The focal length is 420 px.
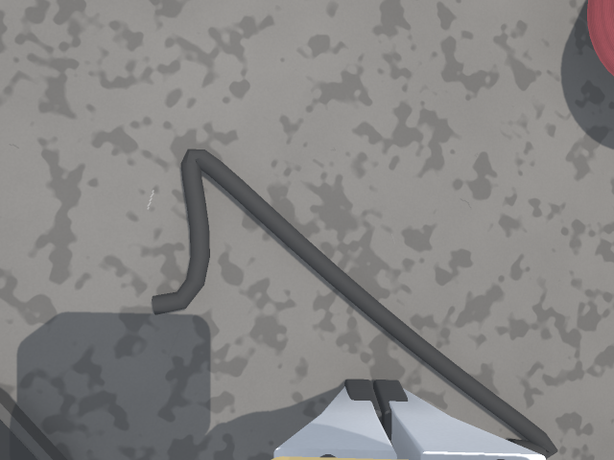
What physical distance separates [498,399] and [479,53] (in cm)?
12.9

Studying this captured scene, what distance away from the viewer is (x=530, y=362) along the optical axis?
0.16 m

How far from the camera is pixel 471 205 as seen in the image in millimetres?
157

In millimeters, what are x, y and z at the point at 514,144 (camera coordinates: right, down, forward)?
(79, -33, 160)

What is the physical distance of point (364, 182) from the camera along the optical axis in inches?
5.89

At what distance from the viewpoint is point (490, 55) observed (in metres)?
0.16

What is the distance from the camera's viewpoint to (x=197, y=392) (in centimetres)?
13.9

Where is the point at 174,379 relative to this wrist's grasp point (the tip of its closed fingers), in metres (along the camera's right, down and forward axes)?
(-0.067, -0.008, -0.010)

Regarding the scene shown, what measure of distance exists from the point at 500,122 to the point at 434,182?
1.41 inches

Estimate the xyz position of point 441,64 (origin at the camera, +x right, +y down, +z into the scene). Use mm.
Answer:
(50, -61, 155)

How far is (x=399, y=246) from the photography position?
152 millimetres

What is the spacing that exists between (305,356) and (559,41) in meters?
0.15

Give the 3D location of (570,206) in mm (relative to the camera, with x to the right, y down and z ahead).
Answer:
(103, -9, 165)

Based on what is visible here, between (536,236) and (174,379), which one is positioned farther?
(536,236)

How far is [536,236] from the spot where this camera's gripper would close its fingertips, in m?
0.09

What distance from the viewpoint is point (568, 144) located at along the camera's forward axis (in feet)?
0.54

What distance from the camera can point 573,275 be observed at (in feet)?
0.54

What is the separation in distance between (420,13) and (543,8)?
5.1cm

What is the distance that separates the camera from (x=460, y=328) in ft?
0.51

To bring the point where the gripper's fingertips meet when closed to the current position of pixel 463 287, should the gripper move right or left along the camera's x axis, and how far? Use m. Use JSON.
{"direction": "right", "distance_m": 0.036}

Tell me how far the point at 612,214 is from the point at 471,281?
0.07m

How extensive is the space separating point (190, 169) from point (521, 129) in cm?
12.4

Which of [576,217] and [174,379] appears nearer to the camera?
[174,379]
